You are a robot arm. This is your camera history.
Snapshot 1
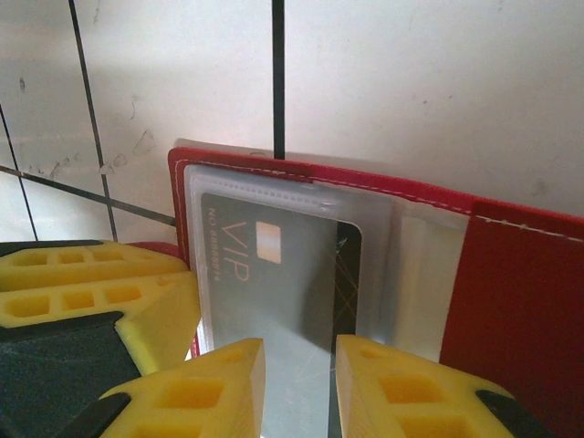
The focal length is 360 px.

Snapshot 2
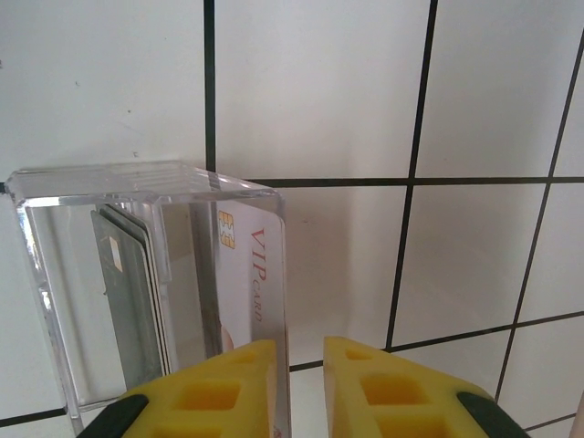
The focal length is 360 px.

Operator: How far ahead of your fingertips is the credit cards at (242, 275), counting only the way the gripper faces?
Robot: 2.5 cm
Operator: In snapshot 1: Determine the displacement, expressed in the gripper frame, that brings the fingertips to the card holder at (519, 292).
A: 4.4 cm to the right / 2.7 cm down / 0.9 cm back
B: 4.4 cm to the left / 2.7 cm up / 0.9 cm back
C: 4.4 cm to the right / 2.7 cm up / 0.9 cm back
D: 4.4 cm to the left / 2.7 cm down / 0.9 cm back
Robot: C
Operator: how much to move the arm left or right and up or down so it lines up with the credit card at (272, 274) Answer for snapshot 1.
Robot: 0.7 cm to the left / 1.4 cm up
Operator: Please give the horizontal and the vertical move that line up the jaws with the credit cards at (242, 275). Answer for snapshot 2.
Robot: 1.8 cm to the left / 0.8 cm up
